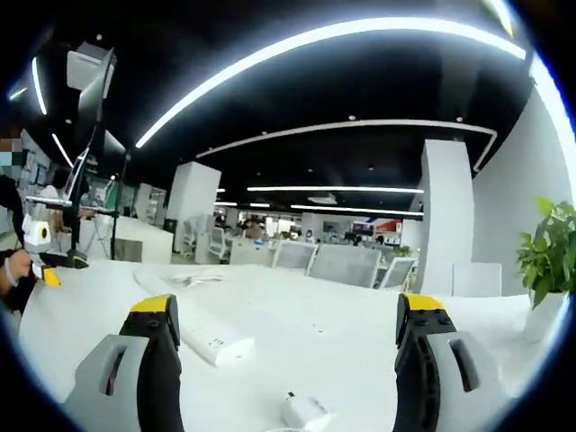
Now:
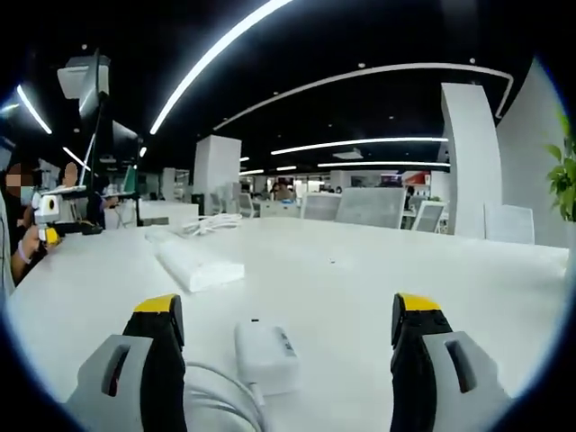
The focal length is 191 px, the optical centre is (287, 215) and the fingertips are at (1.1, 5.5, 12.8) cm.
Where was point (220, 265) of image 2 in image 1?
[238, 344]
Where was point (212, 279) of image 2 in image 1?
[230, 354]
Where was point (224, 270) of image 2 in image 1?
[238, 346]
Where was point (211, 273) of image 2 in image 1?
[232, 351]
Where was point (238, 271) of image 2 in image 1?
[249, 345]
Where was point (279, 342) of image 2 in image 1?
[315, 406]
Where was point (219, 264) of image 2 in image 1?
[234, 341]
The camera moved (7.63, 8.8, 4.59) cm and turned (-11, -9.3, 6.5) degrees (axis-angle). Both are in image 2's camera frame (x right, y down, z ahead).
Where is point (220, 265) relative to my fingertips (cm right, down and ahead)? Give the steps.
Same point in image 1: (238, 344)
Lens distortion: significant, but it mostly cancels in the depth
With the camera's turn undone = (238, 344) rotated by (11, 9.3, -6.5) degrees = (284, 297)
Shift in x = 284 - 220 = 64 px
Pixels from centre = 284 - 287 = -3 px
Depth = (focal length · move right - pixels from centre · move ahead) / shift = (191 · 7.63 - (-3) · 4.59) / 64 = (1457.33 - (-13.77)) / 64 = 1471.1 / 64 = 23.0 cm
Right of the camera ≈ -8.7 cm
Down from the camera ≈ 6.6 cm
From the fingertips = (right, down, depth) - fingertips = (-8.7, 6.6, 23.0) - (1.1, 5.5, 12.8) = (-9.8, 1.1, 10.2) cm
Is that point where the fingertips would close? no
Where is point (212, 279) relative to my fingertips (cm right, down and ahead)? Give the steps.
Same point in image 1: (230, 354)
Lens distortion: significant, but it mostly cancels in the depth
With the camera's turn undone = (230, 354) rotated by (11, 9.3, -6.5) degrees = (279, 305)
Shift in x = 279 - 212 = 67 px
Pixels from centre = 279 - 287 = -8 px
Depth = (focal length · move right - pixels from centre · move ahead) / shift = (191 · 7.63 - (-8) · 4.59) / 67 = (1457.33 - (-36.72)) / 67 = 1494.05 / 67 = 22.3 cm
Right of the camera ≈ -9.7 cm
Down from the camera ≈ 8.3 cm
From the fingertips = (right, down, depth) - fingertips = (-9.7, 8.3, 22.3) - (1.1, 5.5, 12.8) = (-10.8, 2.8, 9.5) cm
Is that point where the fingertips would close? no
